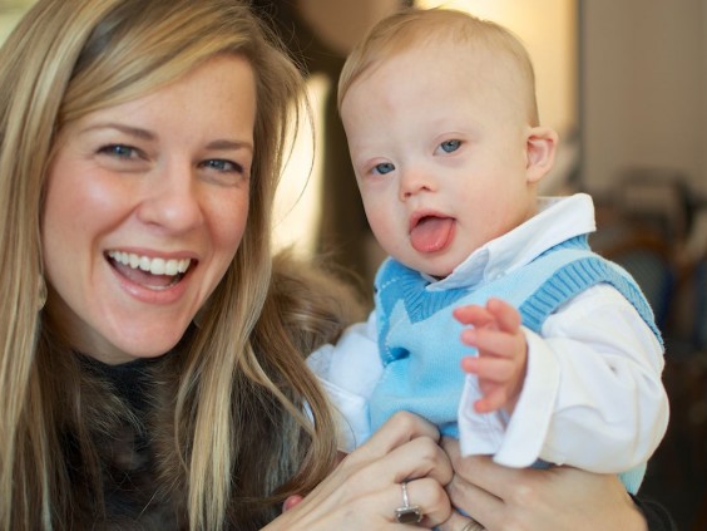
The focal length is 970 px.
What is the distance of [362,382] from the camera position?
1.52 meters

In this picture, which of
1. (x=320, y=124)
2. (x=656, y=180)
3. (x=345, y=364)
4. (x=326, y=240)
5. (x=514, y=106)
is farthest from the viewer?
(x=656, y=180)

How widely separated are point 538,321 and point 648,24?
6020 mm

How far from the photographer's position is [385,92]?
1.32 m

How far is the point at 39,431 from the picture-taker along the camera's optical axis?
133 centimetres

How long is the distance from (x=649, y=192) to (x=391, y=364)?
17.3 ft

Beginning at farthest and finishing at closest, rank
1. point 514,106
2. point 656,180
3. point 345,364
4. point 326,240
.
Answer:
1. point 656,180
2. point 326,240
3. point 345,364
4. point 514,106

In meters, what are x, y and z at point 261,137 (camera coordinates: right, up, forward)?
(-0.15, 0.21, 1.56)

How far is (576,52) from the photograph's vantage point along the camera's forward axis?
20.3 feet

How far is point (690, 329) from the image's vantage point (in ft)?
17.2

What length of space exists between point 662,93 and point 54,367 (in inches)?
236

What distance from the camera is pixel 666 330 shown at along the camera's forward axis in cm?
458

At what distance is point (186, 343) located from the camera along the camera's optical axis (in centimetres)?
155

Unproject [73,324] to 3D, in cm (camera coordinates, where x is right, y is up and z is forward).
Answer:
(-41, -9, 143)

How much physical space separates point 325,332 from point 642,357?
2.10ft

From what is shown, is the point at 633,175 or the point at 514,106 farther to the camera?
the point at 633,175

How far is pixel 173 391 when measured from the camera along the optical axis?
1509 millimetres

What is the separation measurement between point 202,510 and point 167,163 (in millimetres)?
519

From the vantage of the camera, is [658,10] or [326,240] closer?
[326,240]

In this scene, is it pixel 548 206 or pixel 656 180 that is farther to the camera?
pixel 656 180

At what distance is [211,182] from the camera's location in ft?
4.52

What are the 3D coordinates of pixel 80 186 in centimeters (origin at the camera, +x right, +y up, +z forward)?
(-36, 10, 127)

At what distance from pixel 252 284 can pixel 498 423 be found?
1.86ft
